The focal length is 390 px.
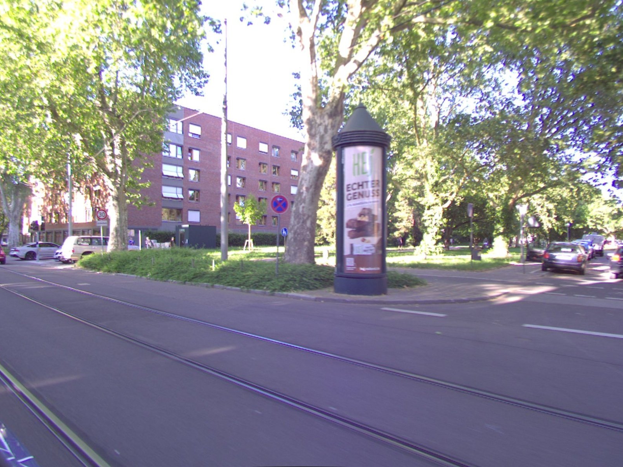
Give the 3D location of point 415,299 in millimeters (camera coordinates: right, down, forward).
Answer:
(2644, 1639, 9960)

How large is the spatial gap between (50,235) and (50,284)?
63400mm

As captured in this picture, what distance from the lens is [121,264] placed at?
19.2 meters

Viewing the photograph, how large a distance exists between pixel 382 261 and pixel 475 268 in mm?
9347

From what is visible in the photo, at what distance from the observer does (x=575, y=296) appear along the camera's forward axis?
10759 mm

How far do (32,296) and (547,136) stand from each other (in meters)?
25.5

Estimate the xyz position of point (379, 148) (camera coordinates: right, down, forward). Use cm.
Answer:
(188, -228, 1070)

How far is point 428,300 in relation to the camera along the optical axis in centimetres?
987

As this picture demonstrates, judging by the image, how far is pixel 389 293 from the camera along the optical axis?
11078mm

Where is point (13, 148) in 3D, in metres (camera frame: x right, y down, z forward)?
(-18.25, -5.03, 23.34)

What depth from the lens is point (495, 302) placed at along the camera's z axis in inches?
405

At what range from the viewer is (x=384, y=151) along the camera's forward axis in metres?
10.8

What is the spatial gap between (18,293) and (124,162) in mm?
13782

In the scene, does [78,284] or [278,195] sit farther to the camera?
[78,284]

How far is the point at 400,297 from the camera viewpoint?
10155 mm

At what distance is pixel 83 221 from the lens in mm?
56456

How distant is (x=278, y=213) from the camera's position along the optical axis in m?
12.2

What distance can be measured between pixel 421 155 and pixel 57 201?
205 feet

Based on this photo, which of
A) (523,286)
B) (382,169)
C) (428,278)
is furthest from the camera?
(428,278)

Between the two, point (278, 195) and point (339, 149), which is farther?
point (278, 195)

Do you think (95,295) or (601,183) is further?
(601,183)

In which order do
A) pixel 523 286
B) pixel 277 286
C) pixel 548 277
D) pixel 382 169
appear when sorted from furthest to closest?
pixel 548 277 > pixel 523 286 > pixel 277 286 > pixel 382 169

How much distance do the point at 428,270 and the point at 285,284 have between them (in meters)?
9.82
